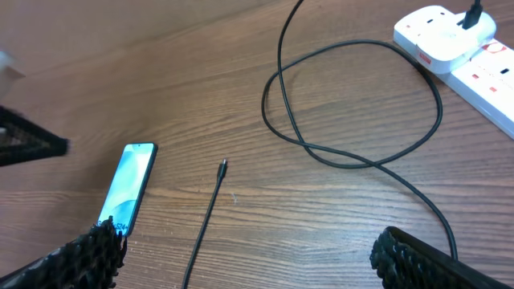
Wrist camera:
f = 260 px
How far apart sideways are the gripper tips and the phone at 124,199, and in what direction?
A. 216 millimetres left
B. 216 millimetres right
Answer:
A
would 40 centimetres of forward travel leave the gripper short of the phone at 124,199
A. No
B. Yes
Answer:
A
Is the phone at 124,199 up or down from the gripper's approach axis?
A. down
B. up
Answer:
A
